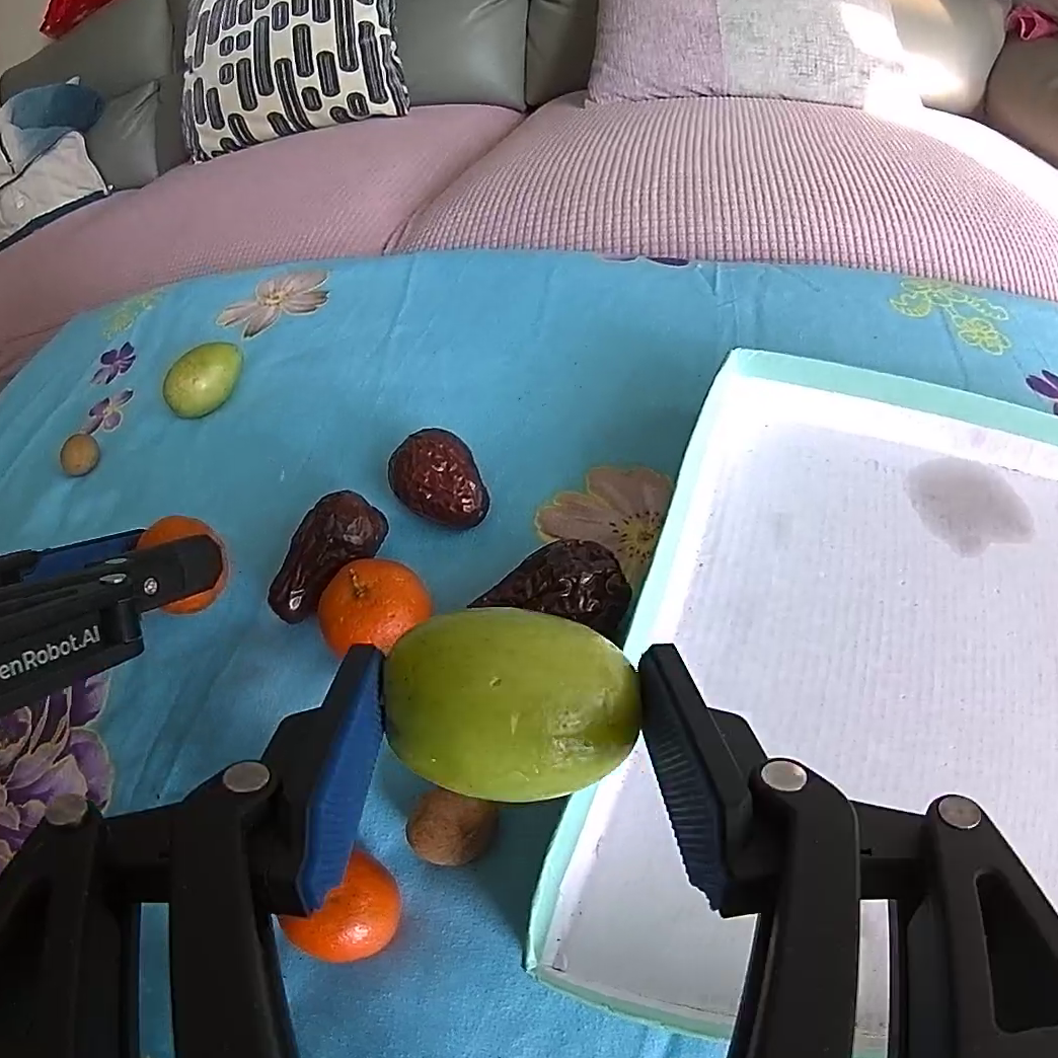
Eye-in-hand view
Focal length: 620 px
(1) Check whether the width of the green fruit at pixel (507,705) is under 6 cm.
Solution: Yes.
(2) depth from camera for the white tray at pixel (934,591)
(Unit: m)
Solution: 0.18 m.
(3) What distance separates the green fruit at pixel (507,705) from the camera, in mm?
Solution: 101 mm.
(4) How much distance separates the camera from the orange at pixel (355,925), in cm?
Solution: 13 cm.
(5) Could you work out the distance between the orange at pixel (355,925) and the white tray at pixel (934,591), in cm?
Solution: 21 cm.
